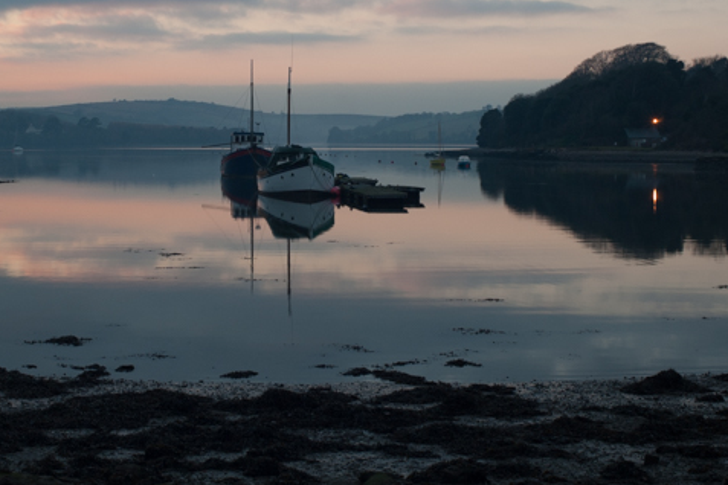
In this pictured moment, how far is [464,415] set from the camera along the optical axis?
9.90 m

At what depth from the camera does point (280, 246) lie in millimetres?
28148

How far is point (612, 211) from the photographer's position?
42001 millimetres

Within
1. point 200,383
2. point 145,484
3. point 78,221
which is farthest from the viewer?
point 78,221

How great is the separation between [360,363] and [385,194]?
3227 cm

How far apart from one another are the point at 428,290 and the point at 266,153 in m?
46.8

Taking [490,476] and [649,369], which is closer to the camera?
[490,476]

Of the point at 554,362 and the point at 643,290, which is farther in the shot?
the point at 643,290

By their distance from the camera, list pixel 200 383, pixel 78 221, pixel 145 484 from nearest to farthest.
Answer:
pixel 145 484
pixel 200 383
pixel 78 221

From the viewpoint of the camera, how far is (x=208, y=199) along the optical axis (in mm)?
52081

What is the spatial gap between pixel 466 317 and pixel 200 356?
17.1 feet

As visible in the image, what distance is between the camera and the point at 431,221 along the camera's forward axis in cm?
3779

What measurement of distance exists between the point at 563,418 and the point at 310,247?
1880cm

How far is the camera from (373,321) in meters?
16.2

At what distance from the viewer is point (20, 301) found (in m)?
17.8

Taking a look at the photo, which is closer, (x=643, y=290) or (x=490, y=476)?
(x=490, y=476)

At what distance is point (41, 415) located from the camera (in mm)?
9394

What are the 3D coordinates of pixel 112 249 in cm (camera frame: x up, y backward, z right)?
(-21, -2696, -729)

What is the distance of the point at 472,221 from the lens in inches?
1490

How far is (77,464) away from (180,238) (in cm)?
2322

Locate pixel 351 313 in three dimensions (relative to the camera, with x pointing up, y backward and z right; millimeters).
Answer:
(-1242, -16864, -231)

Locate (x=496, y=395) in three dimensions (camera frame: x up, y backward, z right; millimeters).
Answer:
(-1670, -10694, 1442)

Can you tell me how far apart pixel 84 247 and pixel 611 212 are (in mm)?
23284
